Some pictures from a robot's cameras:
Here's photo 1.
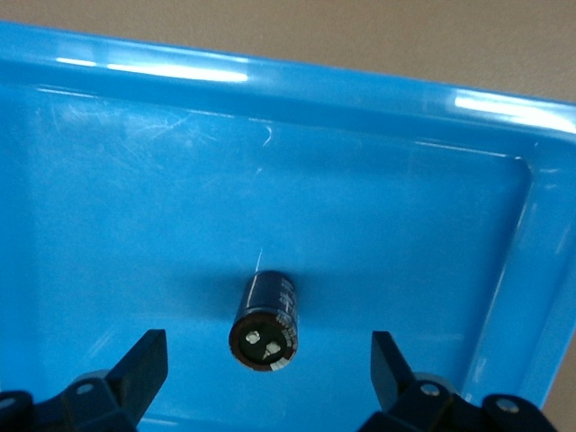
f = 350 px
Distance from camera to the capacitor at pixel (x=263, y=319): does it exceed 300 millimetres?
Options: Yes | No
No
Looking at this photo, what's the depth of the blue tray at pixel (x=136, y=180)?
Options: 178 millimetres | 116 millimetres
178 millimetres
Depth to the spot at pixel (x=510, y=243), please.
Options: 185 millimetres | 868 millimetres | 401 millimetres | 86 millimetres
185 millimetres
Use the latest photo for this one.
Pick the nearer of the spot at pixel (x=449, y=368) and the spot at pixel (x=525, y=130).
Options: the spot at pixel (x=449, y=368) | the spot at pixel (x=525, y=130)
the spot at pixel (x=525, y=130)
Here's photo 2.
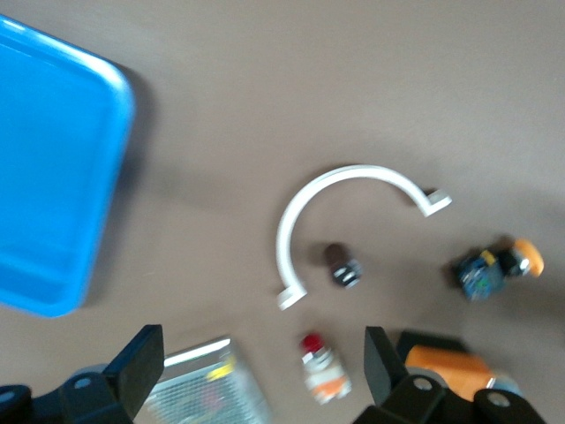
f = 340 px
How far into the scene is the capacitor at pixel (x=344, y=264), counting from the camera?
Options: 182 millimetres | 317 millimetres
317 millimetres
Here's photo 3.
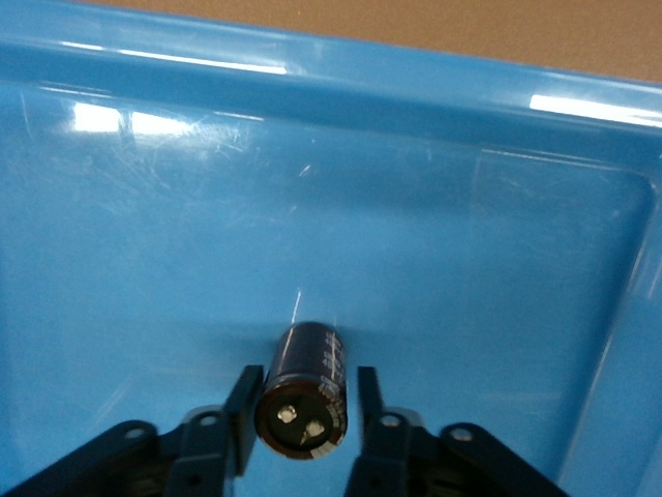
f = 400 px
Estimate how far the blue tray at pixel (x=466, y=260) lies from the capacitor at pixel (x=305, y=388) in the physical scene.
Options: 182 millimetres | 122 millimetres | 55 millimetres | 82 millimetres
82 millimetres
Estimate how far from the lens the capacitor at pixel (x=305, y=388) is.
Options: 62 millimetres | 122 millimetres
122 millimetres
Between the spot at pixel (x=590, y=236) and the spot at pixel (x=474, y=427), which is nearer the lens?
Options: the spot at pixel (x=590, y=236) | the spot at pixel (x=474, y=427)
the spot at pixel (x=474, y=427)
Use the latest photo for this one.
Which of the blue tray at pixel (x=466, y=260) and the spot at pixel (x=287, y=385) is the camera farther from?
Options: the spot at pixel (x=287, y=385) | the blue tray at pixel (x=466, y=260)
the blue tray at pixel (x=466, y=260)
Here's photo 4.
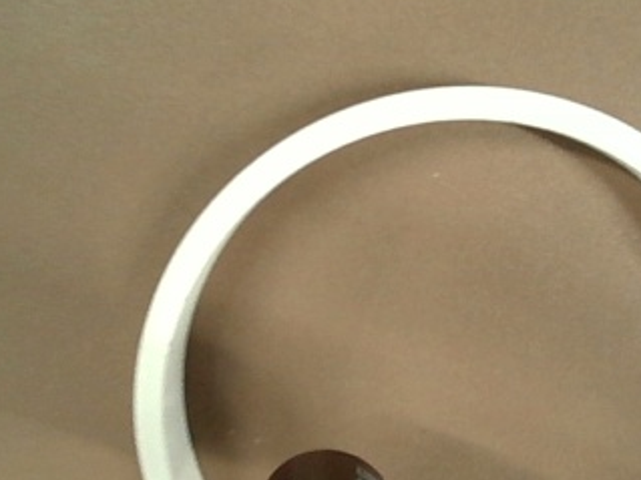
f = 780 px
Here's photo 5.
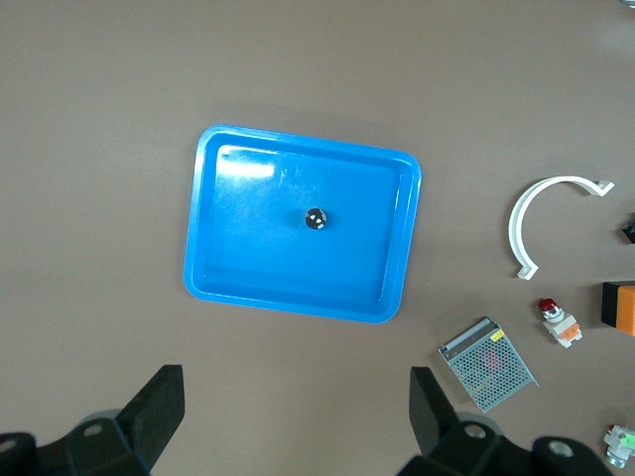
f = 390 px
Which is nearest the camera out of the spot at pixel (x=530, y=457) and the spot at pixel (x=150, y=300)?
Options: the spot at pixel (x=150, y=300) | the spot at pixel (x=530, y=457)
the spot at pixel (x=530, y=457)
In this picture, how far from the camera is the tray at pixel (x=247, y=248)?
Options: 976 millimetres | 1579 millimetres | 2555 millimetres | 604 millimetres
604 millimetres
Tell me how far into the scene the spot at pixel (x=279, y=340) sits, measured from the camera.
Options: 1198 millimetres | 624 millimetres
624 millimetres
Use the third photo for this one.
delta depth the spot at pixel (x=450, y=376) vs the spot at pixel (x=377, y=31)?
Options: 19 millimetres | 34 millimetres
34 millimetres
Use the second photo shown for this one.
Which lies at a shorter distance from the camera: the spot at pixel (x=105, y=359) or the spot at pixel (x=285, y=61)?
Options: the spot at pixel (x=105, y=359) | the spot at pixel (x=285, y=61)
the spot at pixel (x=285, y=61)
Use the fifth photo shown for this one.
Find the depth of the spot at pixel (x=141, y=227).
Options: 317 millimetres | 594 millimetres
594 millimetres
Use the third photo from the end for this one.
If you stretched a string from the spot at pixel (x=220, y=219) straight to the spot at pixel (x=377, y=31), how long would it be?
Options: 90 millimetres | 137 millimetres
90 millimetres
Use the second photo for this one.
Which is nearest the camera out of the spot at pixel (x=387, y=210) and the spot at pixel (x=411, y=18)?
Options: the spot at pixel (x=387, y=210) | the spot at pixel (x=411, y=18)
the spot at pixel (x=411, y=18)
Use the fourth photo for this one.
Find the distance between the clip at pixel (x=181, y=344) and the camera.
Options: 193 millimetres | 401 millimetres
193 millimetres
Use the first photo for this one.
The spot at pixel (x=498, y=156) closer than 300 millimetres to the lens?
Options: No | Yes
Yes
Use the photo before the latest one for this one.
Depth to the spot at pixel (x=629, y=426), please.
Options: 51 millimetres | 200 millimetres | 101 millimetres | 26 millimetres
200 millimetres
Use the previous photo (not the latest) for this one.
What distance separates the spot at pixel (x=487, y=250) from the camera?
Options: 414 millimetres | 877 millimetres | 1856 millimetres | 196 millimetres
196 millimetres
